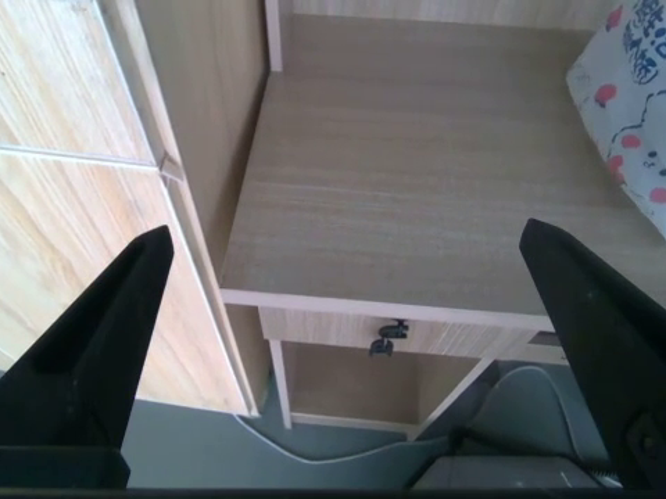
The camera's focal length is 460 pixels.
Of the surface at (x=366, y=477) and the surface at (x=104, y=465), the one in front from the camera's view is the surface at (x=104, y=465).
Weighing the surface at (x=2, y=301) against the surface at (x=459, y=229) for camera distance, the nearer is the surface at (x=459, y=229).
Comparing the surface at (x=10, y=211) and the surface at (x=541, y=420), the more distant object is the surface at (x=541, y=420).
